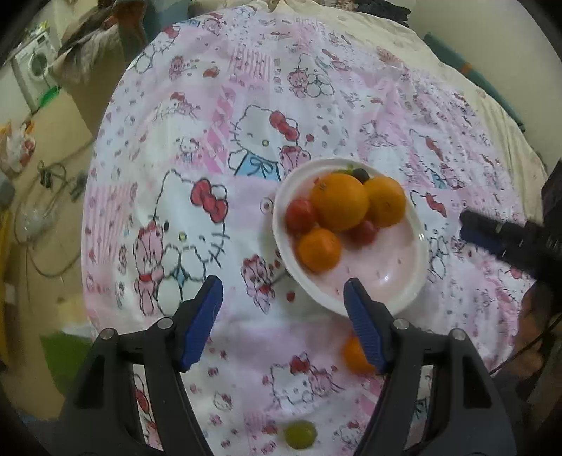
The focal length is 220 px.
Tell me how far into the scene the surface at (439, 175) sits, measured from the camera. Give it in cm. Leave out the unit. 32.1
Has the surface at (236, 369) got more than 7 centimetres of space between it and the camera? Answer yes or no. yes
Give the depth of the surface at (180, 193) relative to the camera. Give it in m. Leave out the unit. 0.191
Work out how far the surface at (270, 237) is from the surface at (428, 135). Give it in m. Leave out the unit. 0.404
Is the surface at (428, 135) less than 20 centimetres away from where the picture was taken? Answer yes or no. no
